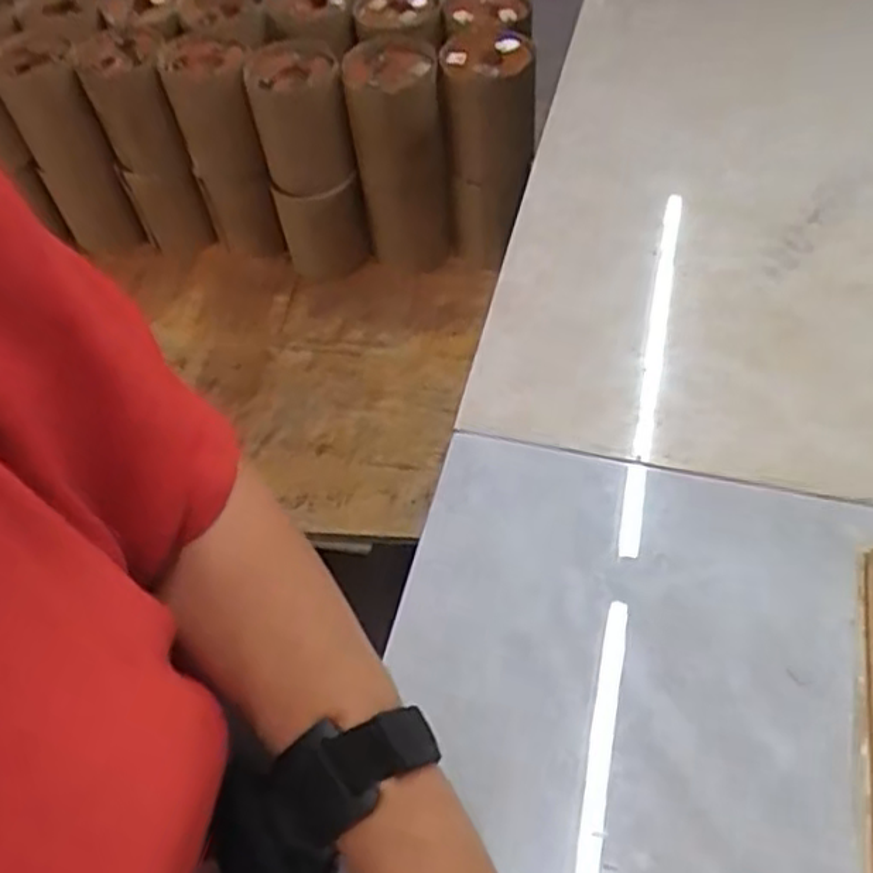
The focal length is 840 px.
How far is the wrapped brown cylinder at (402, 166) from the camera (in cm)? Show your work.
Endpoints: (390, 35), (412, 270)
True size ≈ 23.2 cm
Size in the image = √((412 - 390)² + (270 - 35)²) = 236 px
Distance from the camera = focal length · true size / size in the image = 840 · 23.2 / 236 = 82.6 cm
